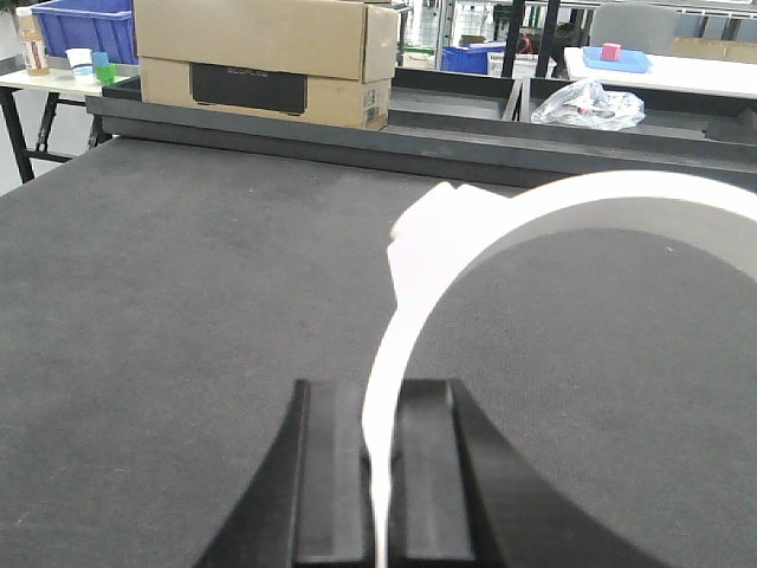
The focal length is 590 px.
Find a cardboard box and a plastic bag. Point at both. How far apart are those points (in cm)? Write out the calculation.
Cardboard box: at (292, 59), depth ≈ 110.6 cm
Plastic bag: at (582, 103), depth ≈ 169.7 cm
Offset in the image plane ≈ 75.0 cm
Depth offset = 169.7 − 110.6 = 59.1 cm
Distance = √(offset in the image plane² + depth offset²) = √(75.0² + 59.1²) = 95.5 cm
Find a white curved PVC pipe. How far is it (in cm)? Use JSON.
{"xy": [442, 236], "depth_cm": 14.4}
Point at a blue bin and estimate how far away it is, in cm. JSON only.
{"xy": [96, 24], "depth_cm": 178.2}
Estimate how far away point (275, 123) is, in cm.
114.2
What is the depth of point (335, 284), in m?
0.787
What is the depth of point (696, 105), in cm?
184.0
